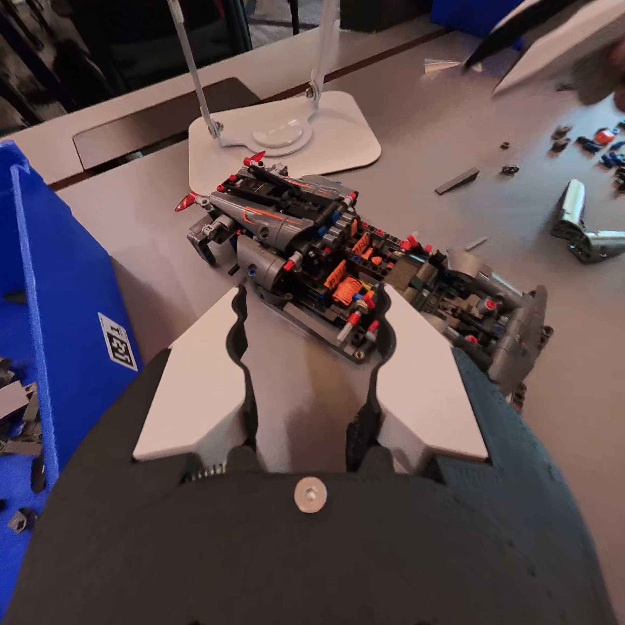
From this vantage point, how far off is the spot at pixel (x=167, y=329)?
224 mm.
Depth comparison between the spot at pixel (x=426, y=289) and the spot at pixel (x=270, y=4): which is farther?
The spot at pixel (x=270, y=4).
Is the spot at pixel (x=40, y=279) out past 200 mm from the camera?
No.
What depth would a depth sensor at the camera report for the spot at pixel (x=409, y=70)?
392 mm.
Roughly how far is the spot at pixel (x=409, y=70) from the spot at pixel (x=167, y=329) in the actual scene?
492 mm.
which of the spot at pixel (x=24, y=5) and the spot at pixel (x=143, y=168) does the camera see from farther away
The spot at pixel (x=24, y=5).
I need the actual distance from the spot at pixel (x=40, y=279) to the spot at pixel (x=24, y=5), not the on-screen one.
4452 mm.
